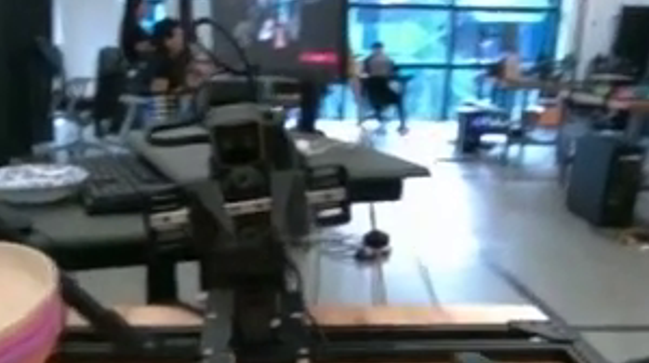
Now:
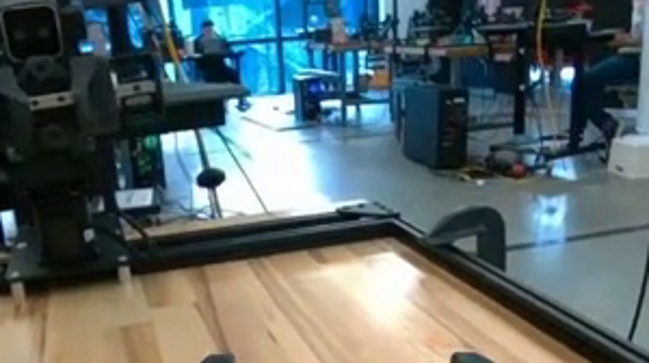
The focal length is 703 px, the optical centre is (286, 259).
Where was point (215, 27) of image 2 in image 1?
[385, 48]
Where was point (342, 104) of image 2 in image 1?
[506, 141]
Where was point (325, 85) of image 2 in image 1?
[490, 119]
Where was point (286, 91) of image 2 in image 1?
[449, 119]
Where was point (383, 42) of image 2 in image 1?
[559, 83]
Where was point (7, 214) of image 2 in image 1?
[193, 265]
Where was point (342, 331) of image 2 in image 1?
out of view
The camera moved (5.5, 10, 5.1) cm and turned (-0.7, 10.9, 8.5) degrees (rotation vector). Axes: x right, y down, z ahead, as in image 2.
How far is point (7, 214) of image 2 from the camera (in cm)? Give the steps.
Match in image 1: (193, 265)
Lens distortion: small
Corrected for the turn = (193, 265) rotated by (0.7, -10.9, -8.5) degrees = (54, 281)
Shift in y = 281 - 214 = 67 px
Pixels from centre = 281 - 259 = 22 px
Depth = (focal length * move down - pixels from centre * move ahead) / shift = (703 * 10 - 22 * 5.1) / 67 = (7030 - 112.2) / 67 = 6917.8 / 67 = 103.3 cm
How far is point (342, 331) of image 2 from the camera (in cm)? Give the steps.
Match in image 1: out of view, so can't triangulate
Estimated depth ≈ 58.5 cm
